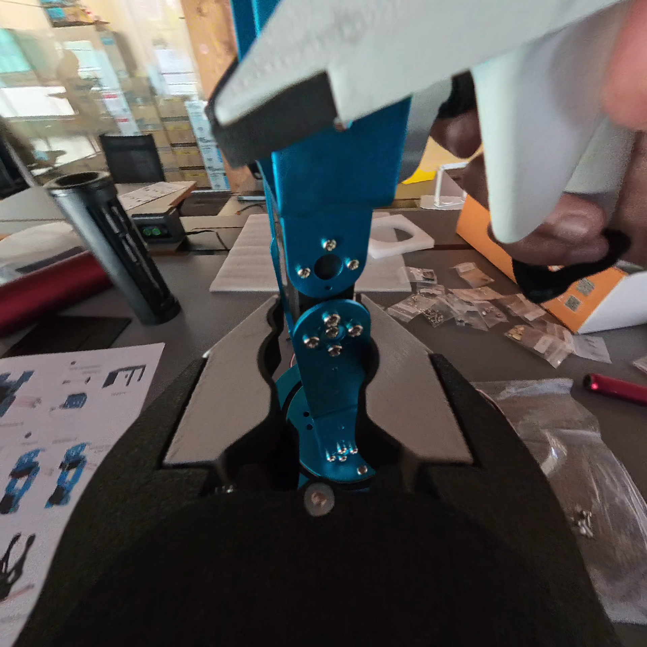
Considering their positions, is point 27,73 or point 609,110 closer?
point 609,110

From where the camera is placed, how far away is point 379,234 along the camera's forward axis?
0.530 m

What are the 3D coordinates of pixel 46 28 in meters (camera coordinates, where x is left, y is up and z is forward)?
(2.945, 3.131, 2.884)

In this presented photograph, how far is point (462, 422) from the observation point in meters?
0.071

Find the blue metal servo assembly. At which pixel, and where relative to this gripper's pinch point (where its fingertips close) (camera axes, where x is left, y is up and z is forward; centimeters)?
(325, 266), offset (-0.1, 0.1, -7.9)

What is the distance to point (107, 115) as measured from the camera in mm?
3390

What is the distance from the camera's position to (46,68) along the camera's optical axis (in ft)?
10.171

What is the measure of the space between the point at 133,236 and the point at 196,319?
4.90 inches

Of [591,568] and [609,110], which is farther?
[591,568]

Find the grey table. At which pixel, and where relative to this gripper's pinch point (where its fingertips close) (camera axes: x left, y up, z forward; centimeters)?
(196, 315), offset (18.3, -0.3, 23.7)

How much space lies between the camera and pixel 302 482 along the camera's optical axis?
173mm

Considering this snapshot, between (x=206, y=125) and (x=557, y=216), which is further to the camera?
(x=206, y=125)

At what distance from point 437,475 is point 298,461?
13.6 cm

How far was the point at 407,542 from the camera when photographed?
46 millimetres

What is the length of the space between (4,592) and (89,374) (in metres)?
0.188

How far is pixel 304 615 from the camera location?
3.9cm

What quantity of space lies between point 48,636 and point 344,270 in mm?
84

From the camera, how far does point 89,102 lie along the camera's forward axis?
3.314 metres

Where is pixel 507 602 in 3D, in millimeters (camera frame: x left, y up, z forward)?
(-27, -41, 40)

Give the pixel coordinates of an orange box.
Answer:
(567, 294)

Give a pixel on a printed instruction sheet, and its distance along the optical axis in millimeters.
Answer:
(66, 430), 270 millimeters
